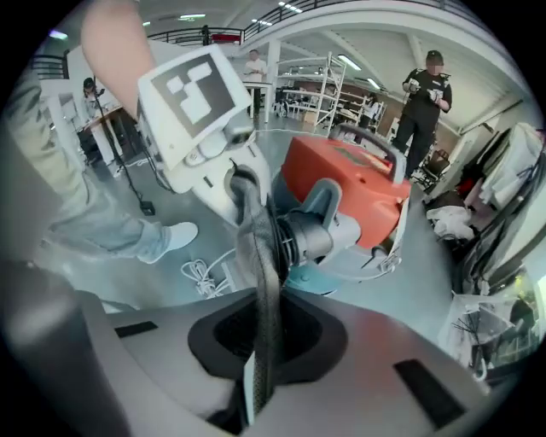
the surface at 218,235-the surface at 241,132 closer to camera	the surface at 241,132
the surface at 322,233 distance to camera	128 millimetres
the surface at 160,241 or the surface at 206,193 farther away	the surface at 160,241
